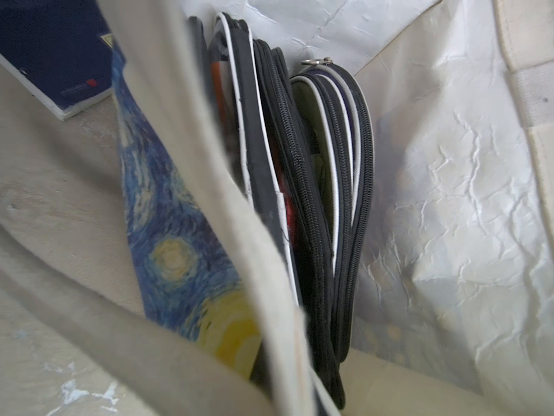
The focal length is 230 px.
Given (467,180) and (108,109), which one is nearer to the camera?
(467,180)

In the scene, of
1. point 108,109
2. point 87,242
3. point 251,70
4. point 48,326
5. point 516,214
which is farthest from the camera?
point 108,109

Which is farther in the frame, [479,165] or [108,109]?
[108,109]

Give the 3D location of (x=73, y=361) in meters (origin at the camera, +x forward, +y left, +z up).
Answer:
(0.184, 0.156, -0.110)

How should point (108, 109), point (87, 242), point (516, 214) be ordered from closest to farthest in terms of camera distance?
point (516, 214)
point (87, 242)
point (108, 109)

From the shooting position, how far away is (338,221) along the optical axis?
119 mm

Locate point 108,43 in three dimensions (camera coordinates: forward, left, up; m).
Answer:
(0.236, 0.171, 0.157)

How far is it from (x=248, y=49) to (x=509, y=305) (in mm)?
214

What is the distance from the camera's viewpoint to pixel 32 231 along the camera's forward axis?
183 mm

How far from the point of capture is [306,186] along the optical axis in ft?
0.39

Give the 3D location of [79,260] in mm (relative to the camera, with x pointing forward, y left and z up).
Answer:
(198, 164, -40)

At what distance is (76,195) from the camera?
203 mm

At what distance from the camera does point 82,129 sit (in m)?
0.21

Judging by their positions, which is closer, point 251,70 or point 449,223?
point 251,70

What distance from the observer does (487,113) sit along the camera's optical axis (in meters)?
0.15

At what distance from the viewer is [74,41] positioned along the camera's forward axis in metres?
0.22

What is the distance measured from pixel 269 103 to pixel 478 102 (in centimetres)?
14.2

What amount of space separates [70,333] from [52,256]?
0.06 meters

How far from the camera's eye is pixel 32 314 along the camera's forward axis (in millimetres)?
174

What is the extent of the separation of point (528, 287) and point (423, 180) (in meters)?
0.09

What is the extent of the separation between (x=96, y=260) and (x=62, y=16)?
214mm

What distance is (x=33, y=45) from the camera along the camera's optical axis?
19.8 centimetres

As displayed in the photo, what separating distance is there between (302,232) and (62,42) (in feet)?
0.90
